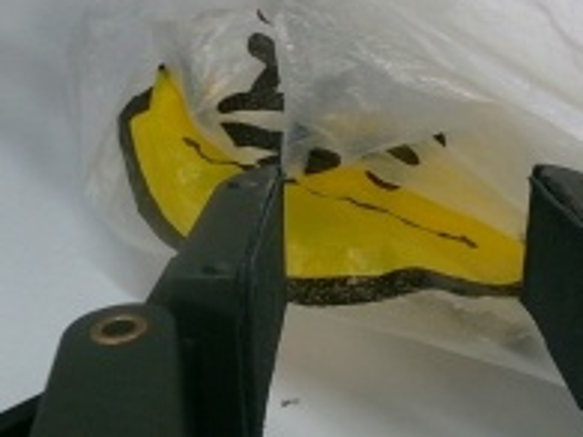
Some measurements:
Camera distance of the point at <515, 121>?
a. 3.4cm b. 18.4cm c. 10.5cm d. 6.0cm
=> c
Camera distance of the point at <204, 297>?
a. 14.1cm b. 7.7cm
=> b
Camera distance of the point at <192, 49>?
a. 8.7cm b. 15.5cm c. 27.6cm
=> b
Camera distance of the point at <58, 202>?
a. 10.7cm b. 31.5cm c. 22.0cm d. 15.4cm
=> c
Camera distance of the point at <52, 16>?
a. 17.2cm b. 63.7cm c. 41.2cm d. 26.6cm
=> d
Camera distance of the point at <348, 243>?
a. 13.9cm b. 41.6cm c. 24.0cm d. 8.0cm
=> a
